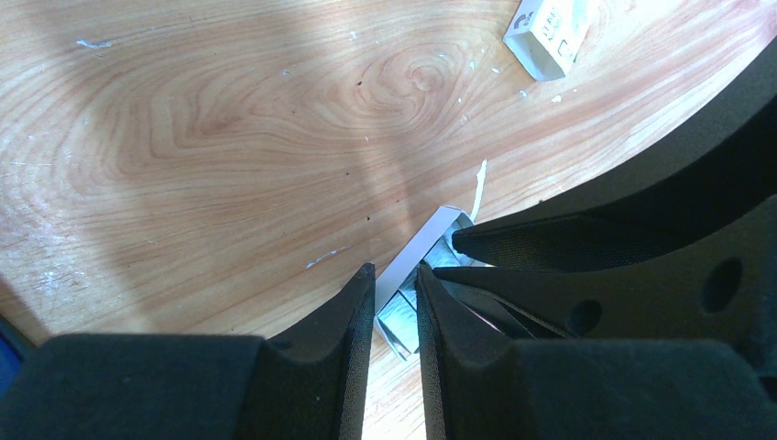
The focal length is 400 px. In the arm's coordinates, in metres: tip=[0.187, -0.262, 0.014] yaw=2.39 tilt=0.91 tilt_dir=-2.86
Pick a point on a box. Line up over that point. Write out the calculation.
Box: pixel (552, 22)
Where the gripper would land: (392, 272)
Offset right in the picture ≈ 0.071 m
Offset up in the picture ≈ 0.102 m
Picture right, in the arm's axes = (cos(yaw), sin(yaw)) = (cos(2.39), sin(2.39)) = (-0.731, 0.683)
Picture up, in the arm's axes = (-sin(yaw), cos(yaw)) = (-0.683, -0.731)
Move = offset right · picture right + offset up · picture up = 0.071 · (-0.731, 0.683) + 0.102 · (-0.683, -0.731) = (-0.122, -0.026) m
Goal = tip + move = (0.187, -0.262) + (-0.122, -0.026) = (0.065, -0.288) m
Length of the move = √((-0.122)² + (-0.026)²) = 0.125 m
Lined up before the move (within 0.02 m)? 0.125 ≥ 0.02, so no
